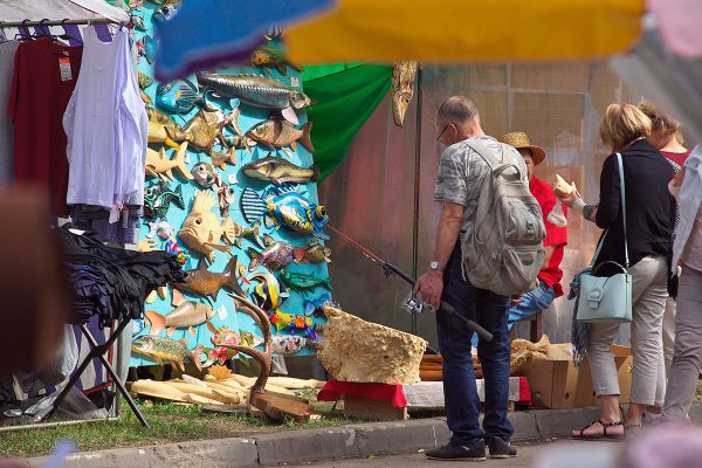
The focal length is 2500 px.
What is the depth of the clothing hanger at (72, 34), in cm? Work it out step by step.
Opposite edges: (72, 20), (72, 45)
Physical span: about 15.3 cm
Apparent span = 45 - 20 = 25 px
Distance from the camera = focal length * physical span / apparent span = 2500 * 15.3 / 25 = 1530.0 cm
